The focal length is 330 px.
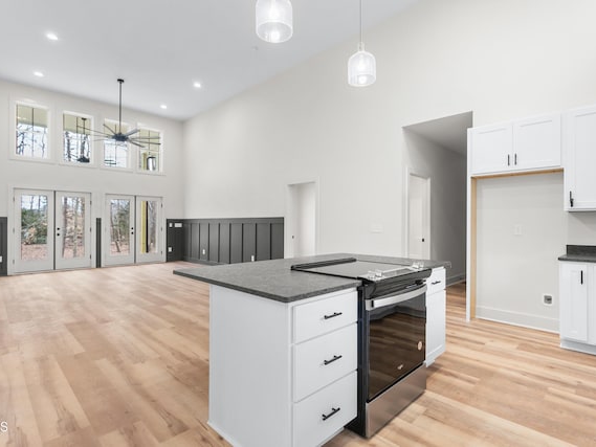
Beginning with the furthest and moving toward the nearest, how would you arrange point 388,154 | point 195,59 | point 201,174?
1. point 201,174
2. point 195,59
3. point 388,154

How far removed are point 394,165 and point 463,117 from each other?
1086mm

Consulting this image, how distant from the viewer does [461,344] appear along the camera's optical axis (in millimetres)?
3145

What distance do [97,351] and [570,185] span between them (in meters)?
4.69

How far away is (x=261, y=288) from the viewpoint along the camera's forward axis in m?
1.56

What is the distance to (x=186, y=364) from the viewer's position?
2759 mm

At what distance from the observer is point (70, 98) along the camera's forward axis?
319 inches

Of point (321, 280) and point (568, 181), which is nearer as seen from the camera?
point (321, 280)

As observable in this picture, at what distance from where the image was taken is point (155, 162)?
967cm

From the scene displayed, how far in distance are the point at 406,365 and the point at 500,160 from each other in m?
2.73

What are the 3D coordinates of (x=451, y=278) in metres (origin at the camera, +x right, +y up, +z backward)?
(2.89, -1.04, -6.11)

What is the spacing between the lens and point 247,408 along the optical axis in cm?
166

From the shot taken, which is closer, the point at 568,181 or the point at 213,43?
the point at 568,181

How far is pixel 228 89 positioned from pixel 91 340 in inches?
239

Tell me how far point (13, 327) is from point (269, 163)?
15.8 ft

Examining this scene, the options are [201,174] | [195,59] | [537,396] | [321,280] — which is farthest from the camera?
[201,174]

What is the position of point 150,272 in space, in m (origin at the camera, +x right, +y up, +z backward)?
(-3.38, -1.13, -7.70)

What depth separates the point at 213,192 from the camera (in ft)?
28.8

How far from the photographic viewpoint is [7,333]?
358 cm

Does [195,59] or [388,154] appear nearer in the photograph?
[388,154]

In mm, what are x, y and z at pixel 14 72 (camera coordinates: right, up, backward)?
(-5758, 3064, -6910)

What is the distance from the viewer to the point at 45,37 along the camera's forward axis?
555 cm

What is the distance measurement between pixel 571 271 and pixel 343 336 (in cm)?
257
